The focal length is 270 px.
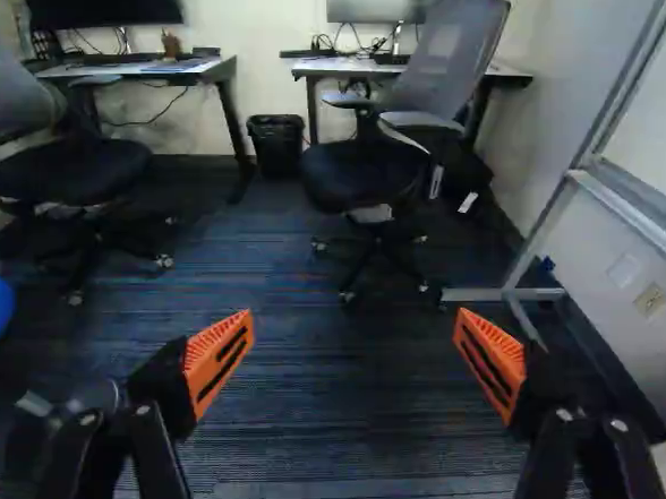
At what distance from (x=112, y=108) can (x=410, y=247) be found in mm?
2292

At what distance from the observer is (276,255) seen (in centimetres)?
145.3

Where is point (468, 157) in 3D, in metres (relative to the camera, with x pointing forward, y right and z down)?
(1.693, 0.872, -0.592)

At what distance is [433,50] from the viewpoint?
0.920m

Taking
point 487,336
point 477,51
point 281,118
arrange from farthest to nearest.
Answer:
point 281,118 > point 477,51 > point 487,336

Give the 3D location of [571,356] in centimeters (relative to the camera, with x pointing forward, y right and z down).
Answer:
(97.6, 93.1, 42.1)

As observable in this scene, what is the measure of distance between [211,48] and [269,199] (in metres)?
0.988

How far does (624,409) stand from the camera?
816mm

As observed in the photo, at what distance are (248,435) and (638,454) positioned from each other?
3.241 ft

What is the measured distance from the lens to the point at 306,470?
0.770 metres

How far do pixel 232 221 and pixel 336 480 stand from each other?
1.401 m

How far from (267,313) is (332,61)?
1.372 m

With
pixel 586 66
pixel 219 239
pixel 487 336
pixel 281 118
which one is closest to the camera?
pixel 487 336

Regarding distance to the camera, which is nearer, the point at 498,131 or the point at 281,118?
the point at 498,131

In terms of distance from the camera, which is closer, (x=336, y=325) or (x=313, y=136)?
(x=336, y=325)

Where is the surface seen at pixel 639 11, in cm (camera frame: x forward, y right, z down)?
(78.4, 101.4, -79.2)

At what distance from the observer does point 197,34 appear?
170.2 centimetres

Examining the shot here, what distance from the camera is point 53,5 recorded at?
146.0 centimetres

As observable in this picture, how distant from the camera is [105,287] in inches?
51.09

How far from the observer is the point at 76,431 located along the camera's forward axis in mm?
95

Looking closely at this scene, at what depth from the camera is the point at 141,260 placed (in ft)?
4.706

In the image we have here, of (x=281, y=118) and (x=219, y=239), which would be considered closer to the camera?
(x=219, y=239)

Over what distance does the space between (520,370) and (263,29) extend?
2137 mm
